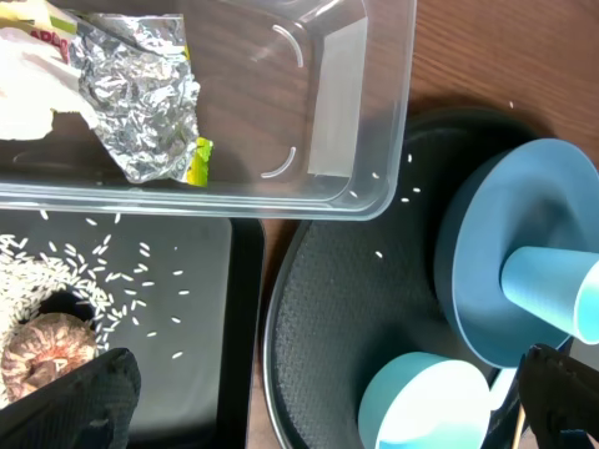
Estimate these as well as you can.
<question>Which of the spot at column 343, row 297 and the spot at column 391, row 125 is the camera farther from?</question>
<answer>The spot at column 343, row 297.</answer>
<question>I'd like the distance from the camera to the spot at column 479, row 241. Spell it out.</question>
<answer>Thirty-six centimetres.</answer>
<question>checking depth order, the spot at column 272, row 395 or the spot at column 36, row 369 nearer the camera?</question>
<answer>The spot at column 36, row 369.</answer>
